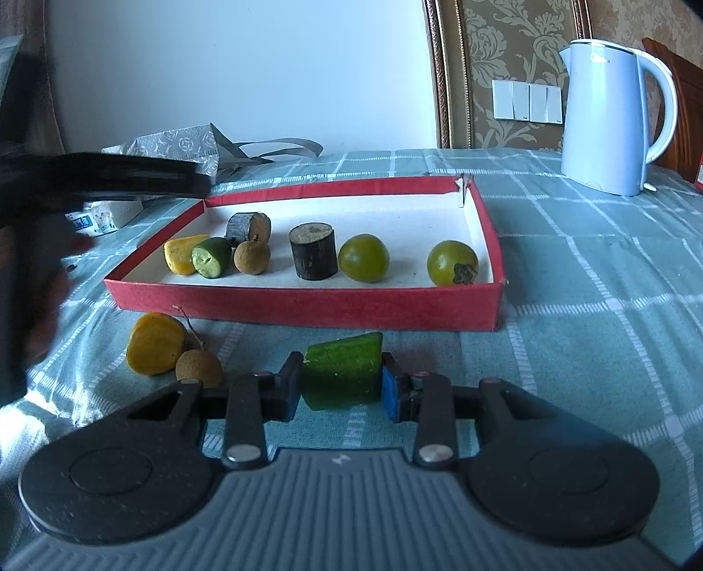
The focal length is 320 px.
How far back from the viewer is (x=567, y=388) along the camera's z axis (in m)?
0.14

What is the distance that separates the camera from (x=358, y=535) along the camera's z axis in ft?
0.12

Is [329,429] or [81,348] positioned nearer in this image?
[329,429]

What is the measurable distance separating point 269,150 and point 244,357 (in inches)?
22.08

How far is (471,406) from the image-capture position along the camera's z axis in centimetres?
8.2

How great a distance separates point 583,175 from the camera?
0.38m

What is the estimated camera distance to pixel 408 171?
0.47 metres

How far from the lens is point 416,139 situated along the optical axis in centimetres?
70.3

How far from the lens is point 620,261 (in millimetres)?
212

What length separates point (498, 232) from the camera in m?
0.28

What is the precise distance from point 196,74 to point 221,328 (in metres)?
0.80

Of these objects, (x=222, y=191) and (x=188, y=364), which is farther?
(x=222, y=191)

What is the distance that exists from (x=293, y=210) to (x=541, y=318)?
0.28 m

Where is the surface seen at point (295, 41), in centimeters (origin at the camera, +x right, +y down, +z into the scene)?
(-10.4, -55.9, 61.6)

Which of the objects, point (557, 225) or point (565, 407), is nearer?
point (565, 407)

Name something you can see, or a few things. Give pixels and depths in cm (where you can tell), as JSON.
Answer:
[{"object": "green cucumber chunk", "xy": [343, 371], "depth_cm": 12.5}, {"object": "tray", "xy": [308, 303], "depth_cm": 19.1}, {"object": "longan", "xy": [198, 367], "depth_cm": 16.3}, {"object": "blue kettle", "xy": [611, 117]}]

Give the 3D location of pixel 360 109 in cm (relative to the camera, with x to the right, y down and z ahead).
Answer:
(4.8, -39.6, 68.9)

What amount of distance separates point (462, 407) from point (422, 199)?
0.911ft
